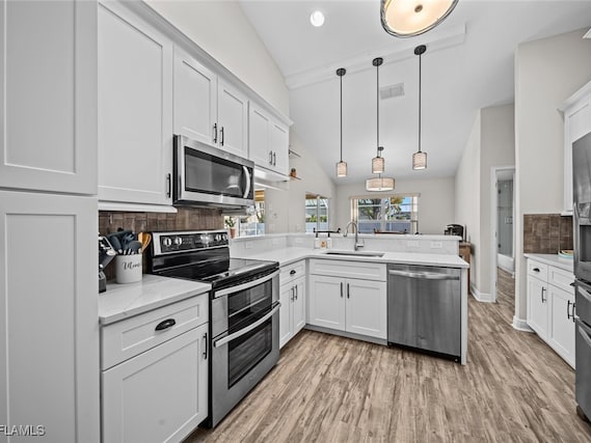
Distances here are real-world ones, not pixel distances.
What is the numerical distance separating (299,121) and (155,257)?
406 centimetres

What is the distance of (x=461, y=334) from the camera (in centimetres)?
218

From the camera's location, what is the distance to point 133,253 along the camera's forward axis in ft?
5.14

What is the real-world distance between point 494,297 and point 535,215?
1700 millimetres

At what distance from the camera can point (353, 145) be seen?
227 inches

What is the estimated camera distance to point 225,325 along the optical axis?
1.60 metres

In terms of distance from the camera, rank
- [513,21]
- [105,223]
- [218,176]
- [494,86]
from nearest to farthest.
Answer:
[105,223], [218,176], [513,21], [494,86]

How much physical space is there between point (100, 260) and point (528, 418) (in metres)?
2.73

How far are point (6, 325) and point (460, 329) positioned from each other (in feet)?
9.10

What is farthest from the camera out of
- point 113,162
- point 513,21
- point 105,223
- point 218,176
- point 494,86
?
point 494,86

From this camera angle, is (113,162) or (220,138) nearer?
(113,162)

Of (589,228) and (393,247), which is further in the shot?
(393,247)

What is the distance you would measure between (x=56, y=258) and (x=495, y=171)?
5.08 meters

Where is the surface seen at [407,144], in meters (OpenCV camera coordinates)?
(2.49, -1.70, 5.54)

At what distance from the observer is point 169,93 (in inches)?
65.4

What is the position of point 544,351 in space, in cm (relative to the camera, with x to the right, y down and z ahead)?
(243, 126, 239)

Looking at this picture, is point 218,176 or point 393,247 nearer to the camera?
point 218,176

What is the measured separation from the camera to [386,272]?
2.47 m

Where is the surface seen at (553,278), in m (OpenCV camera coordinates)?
(2.40, 0.53, 2.27)

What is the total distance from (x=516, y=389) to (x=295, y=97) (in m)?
4.57

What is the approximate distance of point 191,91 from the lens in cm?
182

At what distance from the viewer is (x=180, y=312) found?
1.34 meters

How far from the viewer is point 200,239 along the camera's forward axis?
7.08 ft
